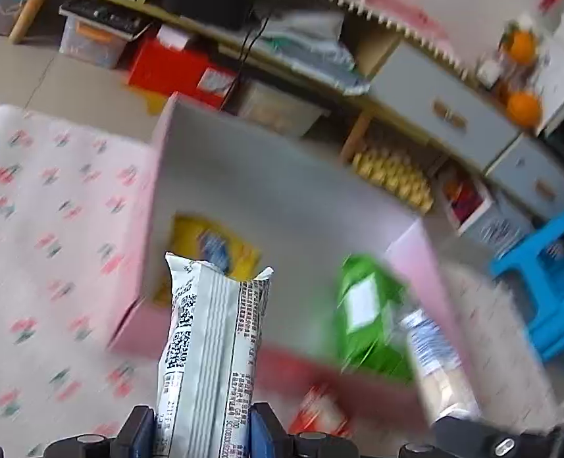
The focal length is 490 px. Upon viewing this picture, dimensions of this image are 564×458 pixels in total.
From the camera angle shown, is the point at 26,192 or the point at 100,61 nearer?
the point at 26,192

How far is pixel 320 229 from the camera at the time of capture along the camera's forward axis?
16.61 inches

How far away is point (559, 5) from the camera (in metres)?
1.227

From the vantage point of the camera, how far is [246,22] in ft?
3.272

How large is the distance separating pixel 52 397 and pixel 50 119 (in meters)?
0.216

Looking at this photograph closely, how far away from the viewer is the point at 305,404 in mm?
256

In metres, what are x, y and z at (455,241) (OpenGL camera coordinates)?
(0.528, -0.023, -1.430)

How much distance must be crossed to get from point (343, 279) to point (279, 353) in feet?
0.424

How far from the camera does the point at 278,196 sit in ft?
1.369

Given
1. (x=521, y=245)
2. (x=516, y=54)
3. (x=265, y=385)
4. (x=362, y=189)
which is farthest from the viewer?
(x=521, y=245)

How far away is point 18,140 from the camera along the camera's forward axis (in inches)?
11.71

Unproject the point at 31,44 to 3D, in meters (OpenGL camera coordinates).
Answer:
(-0.547, 0.447, -0.966)

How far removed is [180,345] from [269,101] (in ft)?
3.510

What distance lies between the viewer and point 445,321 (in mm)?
373

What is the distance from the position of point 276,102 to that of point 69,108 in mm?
493

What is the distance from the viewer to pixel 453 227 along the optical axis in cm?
148.7

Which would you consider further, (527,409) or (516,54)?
(516,54)

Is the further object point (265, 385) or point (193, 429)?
point (265, 385)

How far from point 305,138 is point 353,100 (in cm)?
19.3

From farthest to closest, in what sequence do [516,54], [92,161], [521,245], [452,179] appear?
[452,179] > [521,245] > [516,54] > [92,161]

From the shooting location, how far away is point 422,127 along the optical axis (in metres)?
1.223

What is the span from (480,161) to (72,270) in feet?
4.222

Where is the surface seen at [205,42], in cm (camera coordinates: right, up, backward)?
(-15.7, 42.2, -103.8)
